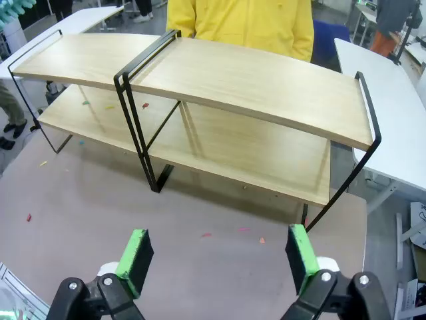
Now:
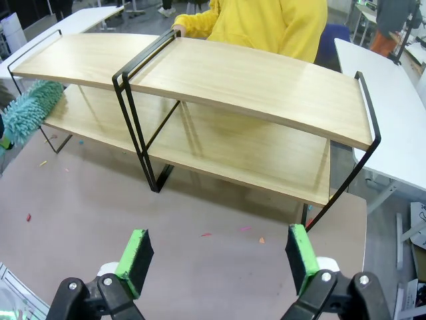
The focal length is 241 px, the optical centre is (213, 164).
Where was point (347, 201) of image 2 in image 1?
[347, 201]
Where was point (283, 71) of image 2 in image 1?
[284, 71]
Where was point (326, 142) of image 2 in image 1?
[326, 142]
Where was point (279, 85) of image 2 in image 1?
[280, 85]
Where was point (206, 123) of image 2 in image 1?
[206, 123]
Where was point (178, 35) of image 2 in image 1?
[179, 35]
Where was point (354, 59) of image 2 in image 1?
[354, 59]
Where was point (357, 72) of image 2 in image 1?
[358, 72]
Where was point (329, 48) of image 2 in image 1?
[329, 48]
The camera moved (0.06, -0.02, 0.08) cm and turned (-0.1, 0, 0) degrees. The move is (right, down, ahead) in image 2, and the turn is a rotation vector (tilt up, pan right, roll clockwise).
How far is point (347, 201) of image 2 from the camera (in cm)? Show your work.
In image 1: (347, 201)
Lens distortion: too large to triangulate
Estimated depth ~ 62.6 cm
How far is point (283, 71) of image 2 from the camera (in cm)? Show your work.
In image 1: (284, 71)
Lens distortion: too large to triangulate
Estimated depth ~ 39.8 cm
